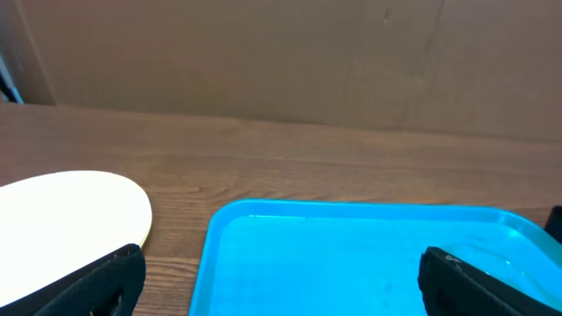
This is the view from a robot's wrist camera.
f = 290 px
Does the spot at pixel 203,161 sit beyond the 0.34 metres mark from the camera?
yes
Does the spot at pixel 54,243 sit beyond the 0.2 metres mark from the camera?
yes
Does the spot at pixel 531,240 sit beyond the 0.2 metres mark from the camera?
yes
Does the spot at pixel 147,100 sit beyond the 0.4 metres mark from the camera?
yes
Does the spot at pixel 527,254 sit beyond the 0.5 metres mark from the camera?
no
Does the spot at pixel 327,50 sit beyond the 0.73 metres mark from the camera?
no
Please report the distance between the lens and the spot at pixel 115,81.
0.569 metres
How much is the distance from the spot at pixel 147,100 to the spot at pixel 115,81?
0.068 metres
